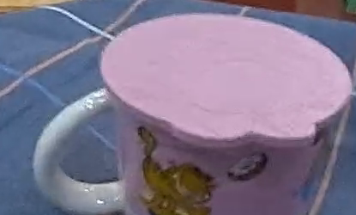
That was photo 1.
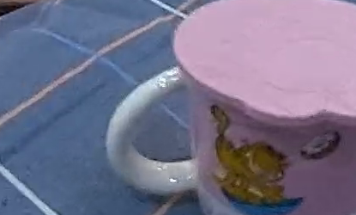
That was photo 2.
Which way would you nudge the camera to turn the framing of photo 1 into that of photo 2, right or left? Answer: left
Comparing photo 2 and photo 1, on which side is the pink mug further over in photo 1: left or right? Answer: left
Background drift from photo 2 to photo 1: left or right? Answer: left
